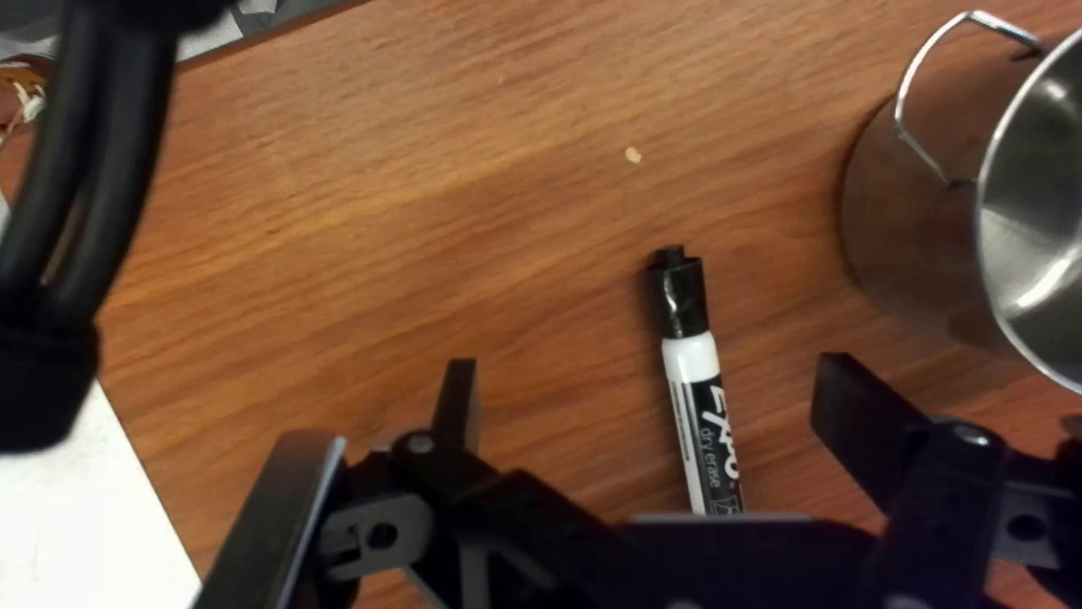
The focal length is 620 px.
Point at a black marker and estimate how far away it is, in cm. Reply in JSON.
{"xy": [704, 405], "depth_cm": 18.7}
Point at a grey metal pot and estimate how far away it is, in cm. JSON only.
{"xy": [916, 228], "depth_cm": 15.8}
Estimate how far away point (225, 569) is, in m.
0.080
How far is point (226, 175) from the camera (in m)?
0.191
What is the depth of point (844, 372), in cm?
14.5
